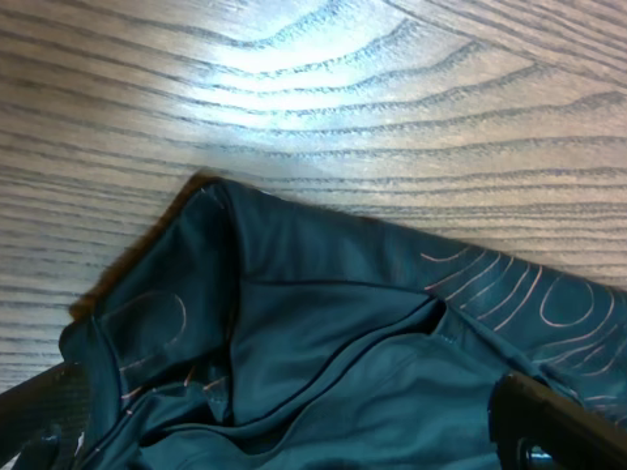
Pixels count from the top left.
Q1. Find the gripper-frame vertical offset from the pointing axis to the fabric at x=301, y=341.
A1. Down: 5 centimetres.

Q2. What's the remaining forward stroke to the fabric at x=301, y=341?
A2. About 8 centimetres.

